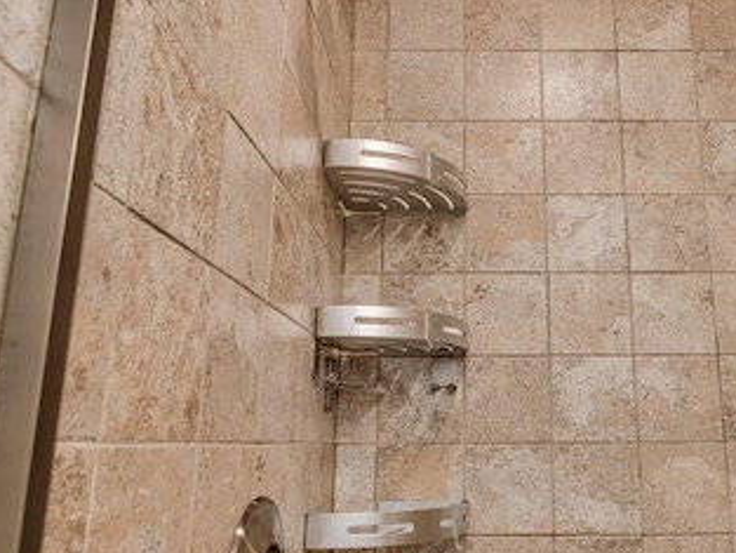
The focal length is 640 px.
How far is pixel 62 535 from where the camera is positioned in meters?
0.40

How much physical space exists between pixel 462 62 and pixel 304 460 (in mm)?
906

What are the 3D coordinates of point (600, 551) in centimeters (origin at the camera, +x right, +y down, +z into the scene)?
(45, 53, 114)

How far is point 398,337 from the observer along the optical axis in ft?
3.47

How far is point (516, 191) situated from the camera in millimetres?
1330

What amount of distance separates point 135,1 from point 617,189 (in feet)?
3.50

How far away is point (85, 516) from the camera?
424 millimetres

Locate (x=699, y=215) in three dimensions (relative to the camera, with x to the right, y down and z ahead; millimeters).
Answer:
(712, -131, 1260)

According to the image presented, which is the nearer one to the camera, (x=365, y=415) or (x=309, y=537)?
(x=309, y=537)

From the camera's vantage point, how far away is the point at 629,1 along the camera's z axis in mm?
1387

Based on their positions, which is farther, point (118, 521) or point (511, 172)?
point (511, 172)

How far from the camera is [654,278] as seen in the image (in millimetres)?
1245

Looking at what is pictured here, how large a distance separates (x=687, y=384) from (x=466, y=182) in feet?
2.03

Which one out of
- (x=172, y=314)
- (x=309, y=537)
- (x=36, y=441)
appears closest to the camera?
(x=36, y=441)

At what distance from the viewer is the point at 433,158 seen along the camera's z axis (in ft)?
3.80

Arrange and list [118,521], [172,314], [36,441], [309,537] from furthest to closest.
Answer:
1. [309,537]
2. [172,314]
3. [118,521]
4. [36,441]

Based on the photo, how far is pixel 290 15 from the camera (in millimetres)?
928

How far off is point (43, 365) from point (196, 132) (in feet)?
0.96

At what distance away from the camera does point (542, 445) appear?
1.21m

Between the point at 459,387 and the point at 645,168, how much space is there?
0.62 m

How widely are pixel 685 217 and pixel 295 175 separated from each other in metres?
0.84

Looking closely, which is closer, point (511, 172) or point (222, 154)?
point (222, 154)

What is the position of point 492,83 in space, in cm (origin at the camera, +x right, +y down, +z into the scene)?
(28, -42, 138)
